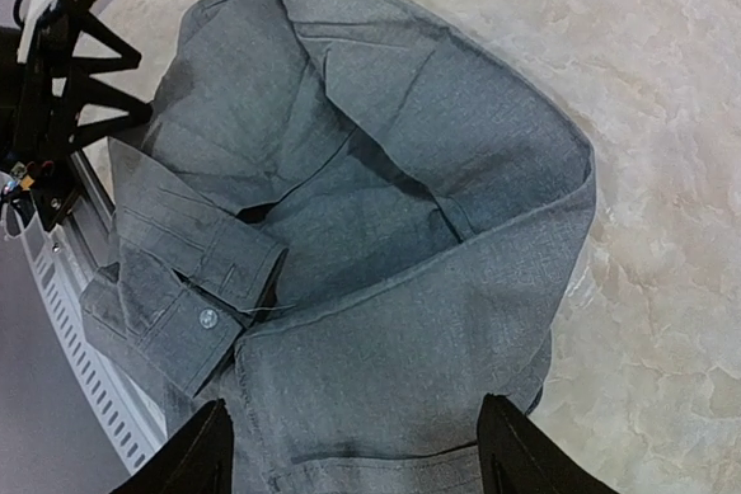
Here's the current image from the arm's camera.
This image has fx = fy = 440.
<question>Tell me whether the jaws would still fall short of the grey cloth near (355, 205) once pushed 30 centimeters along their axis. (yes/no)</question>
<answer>no</answer>
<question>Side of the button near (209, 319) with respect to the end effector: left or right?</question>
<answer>left</answer>
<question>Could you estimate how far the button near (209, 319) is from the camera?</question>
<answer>about 24.6 centimeters</answer>
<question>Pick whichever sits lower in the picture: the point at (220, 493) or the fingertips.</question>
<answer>the point at (220, 493)</answer>
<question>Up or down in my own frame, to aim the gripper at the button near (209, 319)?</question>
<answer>down</answer>
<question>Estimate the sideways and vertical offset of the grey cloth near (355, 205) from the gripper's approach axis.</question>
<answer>right by 0.2 centimeters and down by 2.3 centimeters</answer>
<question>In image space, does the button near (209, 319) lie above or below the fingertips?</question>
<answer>above</answer>
